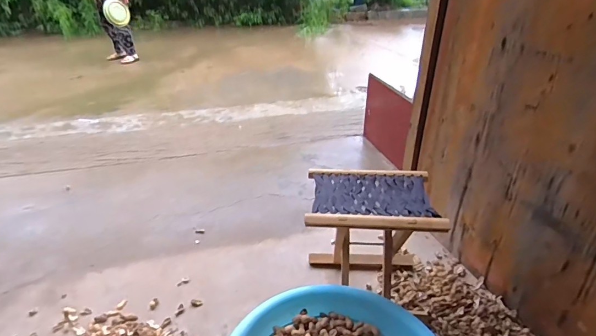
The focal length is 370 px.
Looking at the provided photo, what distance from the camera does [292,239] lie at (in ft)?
4.262

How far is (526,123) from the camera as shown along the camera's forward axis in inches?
34.82

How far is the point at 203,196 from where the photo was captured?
1.506 meters

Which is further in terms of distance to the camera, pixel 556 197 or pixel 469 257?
pixel 469 257

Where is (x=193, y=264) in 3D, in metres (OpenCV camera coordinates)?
(-0.334, 0.307, 1.197)

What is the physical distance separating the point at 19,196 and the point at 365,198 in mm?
1411

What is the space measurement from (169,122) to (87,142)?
0.585 metres

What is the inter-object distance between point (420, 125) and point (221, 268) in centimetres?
80.8

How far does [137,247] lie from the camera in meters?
1.249

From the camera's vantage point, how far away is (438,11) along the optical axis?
1.089 metres

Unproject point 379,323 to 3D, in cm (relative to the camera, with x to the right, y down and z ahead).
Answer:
(18.8, 35.7, 86.6)

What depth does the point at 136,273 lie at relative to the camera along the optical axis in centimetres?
115.5

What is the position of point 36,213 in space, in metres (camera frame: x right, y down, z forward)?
(-0.983, 0.170, 1.411)

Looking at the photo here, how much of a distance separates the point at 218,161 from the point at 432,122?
1.005 metres

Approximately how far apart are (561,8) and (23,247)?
1622 mm

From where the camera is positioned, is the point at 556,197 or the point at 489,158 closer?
the point at 556,197

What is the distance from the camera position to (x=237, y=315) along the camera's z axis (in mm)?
1025

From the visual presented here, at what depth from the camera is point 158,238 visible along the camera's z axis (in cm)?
129.5

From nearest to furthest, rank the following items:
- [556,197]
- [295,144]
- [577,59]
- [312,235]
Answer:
[577,59], [556,197], [312,235], [295,144]

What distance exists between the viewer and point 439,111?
3.837 ft

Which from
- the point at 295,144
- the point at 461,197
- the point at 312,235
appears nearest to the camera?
the point at 461,197

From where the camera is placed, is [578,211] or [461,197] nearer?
[578,211]

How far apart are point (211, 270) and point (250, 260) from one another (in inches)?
5.06
